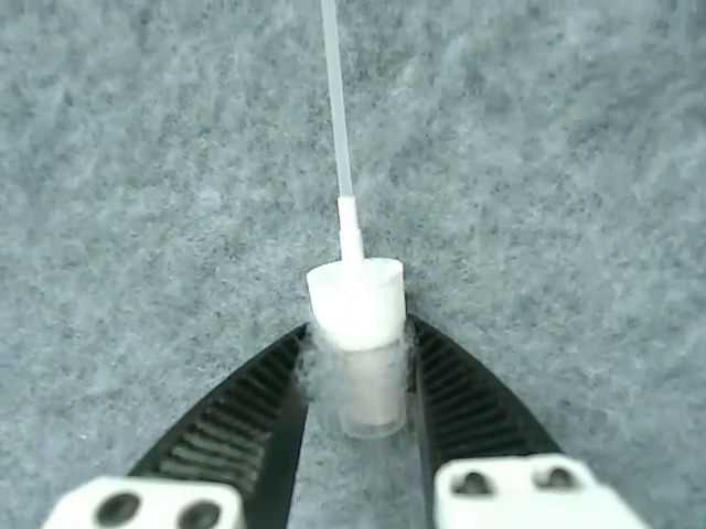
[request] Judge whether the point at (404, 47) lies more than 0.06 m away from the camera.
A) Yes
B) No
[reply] A
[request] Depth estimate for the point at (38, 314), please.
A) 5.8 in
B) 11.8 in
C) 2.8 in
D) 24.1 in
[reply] A
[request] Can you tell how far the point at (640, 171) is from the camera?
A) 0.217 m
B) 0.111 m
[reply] B
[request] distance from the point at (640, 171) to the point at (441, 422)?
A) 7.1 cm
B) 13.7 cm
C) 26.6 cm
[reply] A
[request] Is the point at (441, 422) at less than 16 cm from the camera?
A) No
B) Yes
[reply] B
